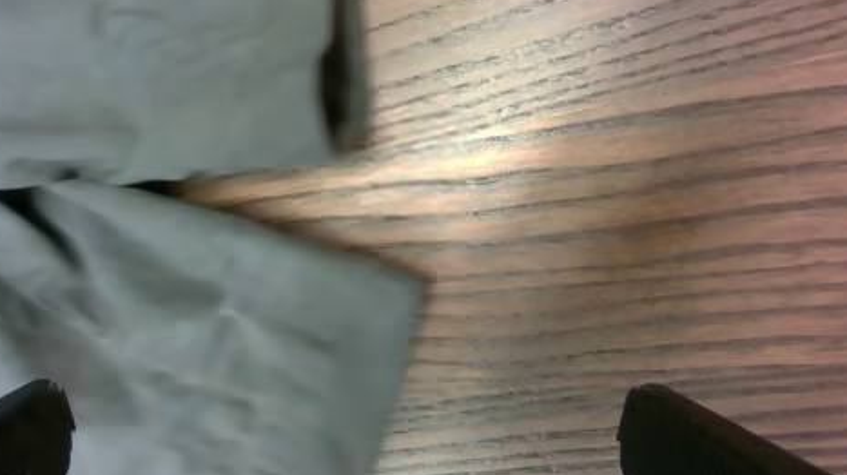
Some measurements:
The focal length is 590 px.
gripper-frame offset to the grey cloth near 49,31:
10.3 centimeters to the left / 4.0 centimeters up / 13.6 centimeters forward.
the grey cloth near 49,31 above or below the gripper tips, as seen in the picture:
Above.
